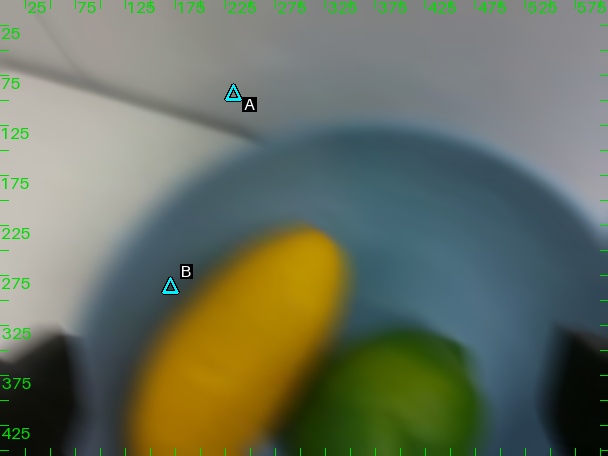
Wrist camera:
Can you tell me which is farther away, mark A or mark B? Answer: mark A
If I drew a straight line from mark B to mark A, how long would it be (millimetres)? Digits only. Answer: 101
